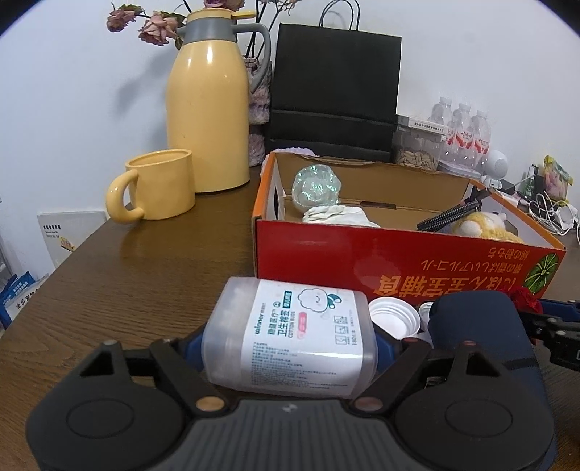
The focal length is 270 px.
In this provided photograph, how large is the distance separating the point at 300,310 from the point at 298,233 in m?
0.052

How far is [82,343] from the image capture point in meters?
0.148

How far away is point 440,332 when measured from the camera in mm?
142

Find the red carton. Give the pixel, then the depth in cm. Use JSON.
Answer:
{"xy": [410, 270], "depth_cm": 17.8}

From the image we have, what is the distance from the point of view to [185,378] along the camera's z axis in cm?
7.0

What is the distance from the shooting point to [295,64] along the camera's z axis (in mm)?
421

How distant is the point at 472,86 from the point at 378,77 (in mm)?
330

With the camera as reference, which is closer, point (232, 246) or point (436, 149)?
point (232, 246)

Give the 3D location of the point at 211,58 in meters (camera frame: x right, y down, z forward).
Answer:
(-0.115, -0.293, 0.294)

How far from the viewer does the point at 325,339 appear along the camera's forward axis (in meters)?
0.115

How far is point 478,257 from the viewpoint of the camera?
172 mm

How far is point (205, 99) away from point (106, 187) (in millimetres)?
562

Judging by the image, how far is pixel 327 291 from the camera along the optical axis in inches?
5.51

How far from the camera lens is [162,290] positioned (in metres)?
0.207

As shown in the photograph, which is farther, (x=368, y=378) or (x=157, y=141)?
(x=157, y=141)

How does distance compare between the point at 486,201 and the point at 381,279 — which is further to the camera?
the point at 486,201

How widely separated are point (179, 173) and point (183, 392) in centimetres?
30.1

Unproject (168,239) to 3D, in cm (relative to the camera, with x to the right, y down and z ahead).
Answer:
(-13.5, -2.4, 27.6)
